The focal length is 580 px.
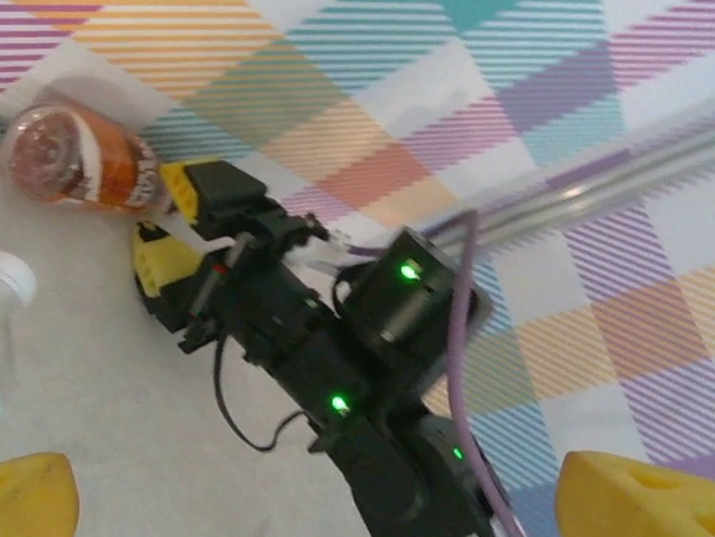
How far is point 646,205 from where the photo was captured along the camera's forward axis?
2.180 feet

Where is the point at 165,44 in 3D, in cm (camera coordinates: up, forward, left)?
(13.3, 33.4, 11.4)

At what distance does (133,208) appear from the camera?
0.364 meters

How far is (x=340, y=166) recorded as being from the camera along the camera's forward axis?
0.521 metres

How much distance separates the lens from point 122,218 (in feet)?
1.341

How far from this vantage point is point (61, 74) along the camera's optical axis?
330 millimetres

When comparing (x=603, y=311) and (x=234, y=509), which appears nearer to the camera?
(x=234, y=509)

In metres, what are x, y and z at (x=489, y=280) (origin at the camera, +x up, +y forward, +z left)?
(-0.014, 0.726, -0.160)

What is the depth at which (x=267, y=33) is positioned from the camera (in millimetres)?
347

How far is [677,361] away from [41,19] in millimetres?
639

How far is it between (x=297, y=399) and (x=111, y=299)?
0.145 metres

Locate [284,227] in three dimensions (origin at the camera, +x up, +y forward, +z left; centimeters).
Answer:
(2.6, 35.9, 4.6)

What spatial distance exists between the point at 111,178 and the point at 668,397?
57.9cm

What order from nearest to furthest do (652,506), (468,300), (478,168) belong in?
(652,506) → (468,300) → (478,168)

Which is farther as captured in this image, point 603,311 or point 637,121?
point 603,311

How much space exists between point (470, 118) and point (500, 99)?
0.029m

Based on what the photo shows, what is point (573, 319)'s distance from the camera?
2.212 feet

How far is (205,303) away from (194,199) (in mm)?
65

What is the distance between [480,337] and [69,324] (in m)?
0.500

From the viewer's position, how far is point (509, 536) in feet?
0.989

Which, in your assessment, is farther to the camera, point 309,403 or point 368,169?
point 368,169

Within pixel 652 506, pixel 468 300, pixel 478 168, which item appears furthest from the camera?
pixel 478 168

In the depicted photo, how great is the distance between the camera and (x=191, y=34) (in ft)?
1.090
